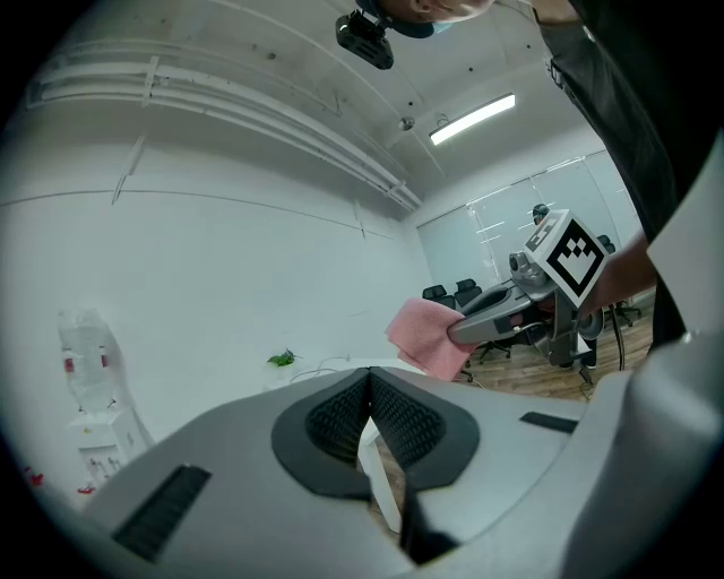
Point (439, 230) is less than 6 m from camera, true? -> yes
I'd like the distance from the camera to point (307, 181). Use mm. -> 1856
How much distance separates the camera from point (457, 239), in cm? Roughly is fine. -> 282
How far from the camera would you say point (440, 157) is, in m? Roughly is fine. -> 2.79
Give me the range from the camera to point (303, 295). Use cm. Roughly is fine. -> 143
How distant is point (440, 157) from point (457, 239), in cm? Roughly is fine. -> 176
